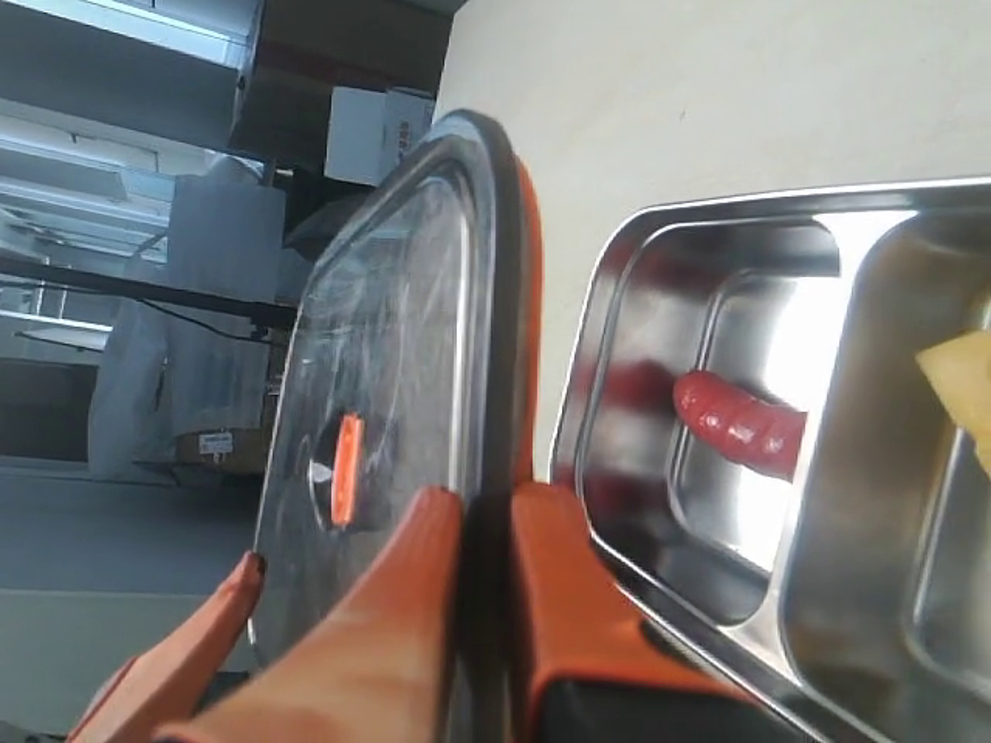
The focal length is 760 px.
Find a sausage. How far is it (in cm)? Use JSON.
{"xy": [754, 432], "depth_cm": 29.0}
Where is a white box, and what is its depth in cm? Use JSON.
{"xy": [377, 127], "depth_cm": 153.6}
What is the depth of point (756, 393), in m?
0.33
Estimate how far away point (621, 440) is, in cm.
35.9
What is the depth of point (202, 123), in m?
2.69
